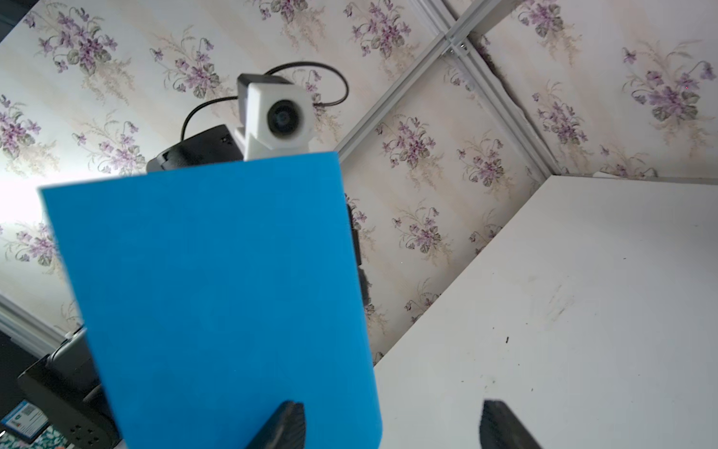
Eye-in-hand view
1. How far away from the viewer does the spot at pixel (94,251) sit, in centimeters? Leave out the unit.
7.6
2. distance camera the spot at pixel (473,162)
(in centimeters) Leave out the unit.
76.9
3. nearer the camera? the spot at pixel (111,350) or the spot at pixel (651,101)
spot at pixel (111,350)
